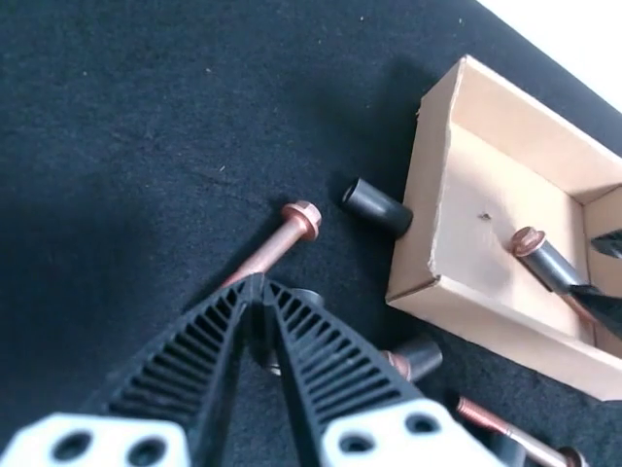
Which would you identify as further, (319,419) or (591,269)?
(591,269)

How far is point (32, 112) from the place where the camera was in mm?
188

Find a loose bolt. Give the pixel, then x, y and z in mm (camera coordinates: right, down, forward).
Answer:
(284, 233), at (-12, 1, 201)

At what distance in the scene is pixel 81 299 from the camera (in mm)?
159

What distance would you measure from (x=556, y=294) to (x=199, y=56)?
0.252 meters

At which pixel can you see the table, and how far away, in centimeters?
[117, 116], 20.3 centimeters

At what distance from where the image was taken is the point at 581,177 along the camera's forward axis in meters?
0.314

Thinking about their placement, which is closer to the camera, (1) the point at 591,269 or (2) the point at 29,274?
(2) the point at 29,274

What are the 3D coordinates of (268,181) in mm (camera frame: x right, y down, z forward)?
(-21, -24, 215)

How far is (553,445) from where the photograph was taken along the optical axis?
0.716ft

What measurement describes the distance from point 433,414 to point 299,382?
0.027 metres

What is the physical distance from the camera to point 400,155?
0.860 ft

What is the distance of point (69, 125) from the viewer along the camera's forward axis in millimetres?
192

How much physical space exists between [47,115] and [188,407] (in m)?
0.162

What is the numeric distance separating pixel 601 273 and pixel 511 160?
0.313 ft

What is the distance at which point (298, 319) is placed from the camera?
10.9cm

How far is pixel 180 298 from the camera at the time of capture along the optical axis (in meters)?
0.171

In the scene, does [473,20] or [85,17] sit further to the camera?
[473,20]

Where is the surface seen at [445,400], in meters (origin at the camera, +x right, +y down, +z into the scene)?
(0.063, 0.080, 0.208)
